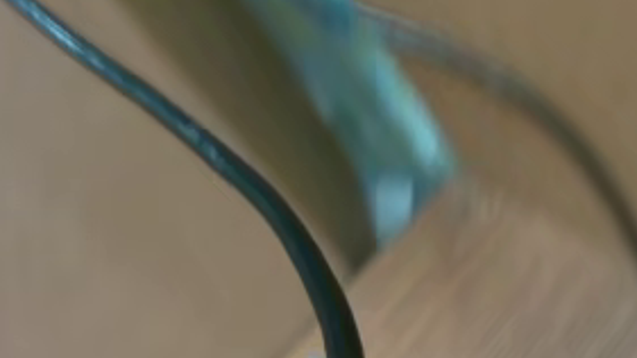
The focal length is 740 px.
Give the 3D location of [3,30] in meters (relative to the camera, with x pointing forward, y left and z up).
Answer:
(0.238, 0.100, 0.047)

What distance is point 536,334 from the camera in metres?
0.29

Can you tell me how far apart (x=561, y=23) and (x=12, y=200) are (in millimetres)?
187

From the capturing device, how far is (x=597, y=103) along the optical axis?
0.690ft

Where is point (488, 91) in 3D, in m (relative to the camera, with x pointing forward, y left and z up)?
(0.257, -0.061, 0.031)

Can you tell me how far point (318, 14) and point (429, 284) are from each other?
13.1 centimetres

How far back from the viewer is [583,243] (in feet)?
0.98

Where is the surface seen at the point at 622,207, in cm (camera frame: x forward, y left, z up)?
(24.7, -10.5, -1.0)

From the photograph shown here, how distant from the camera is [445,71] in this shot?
0.890 feet

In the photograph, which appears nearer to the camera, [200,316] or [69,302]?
[69,302]

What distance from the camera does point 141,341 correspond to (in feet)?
0.99

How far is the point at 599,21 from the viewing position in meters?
0.18

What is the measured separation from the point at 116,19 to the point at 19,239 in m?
0.08

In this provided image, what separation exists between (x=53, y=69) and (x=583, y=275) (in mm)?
215

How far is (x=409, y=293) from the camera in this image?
0.34 meters

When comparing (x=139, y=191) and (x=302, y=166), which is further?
(x=302, y=166)

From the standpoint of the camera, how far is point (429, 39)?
261mm

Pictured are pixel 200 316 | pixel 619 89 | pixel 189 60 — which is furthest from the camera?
pixel 200 316

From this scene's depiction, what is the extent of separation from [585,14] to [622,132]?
0.05m

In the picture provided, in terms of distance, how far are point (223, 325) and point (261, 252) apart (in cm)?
3.5

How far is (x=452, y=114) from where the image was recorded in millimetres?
301

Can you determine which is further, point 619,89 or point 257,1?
point 257,1

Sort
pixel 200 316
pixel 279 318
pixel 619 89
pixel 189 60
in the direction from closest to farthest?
pixel 619 89, pixel 189 60, pixel 200 316, pixel 279 318
